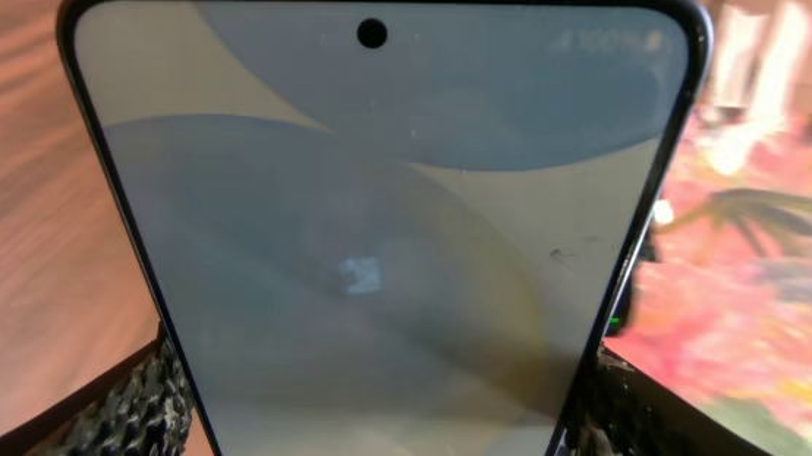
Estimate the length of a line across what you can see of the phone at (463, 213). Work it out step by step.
Real span ≈ 7.6 cm
Endpoints: (122, 213), (648, 213)
Span in the image = 648 - 122 = 526 px
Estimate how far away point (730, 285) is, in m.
1.144
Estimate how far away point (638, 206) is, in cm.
6.6
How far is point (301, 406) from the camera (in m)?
0.092
